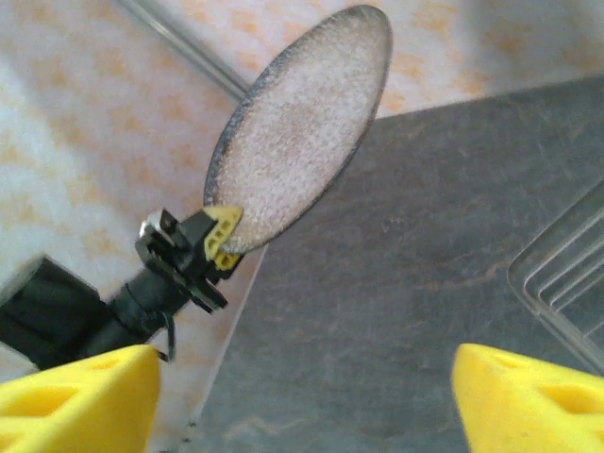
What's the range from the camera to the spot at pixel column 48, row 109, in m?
The z-distance from the camera to the spot at pixel column 48, row 109 is 0.575m.
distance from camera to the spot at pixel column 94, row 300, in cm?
The camera sees the spot at pixel column 94, row 300 at a depth of 32.7cm.
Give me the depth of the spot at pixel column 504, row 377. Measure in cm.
The spot at pixel column 504, row 377 sits 7.2cm from the camera.
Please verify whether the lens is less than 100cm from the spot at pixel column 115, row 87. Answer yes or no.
Yes
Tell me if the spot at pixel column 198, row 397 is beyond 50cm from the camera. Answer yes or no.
Yes
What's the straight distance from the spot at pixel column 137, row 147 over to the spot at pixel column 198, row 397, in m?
As the crow flies, the spot at pixel column 137, row 147 to the spot at pixel column 198, row 397 is 0.523m.
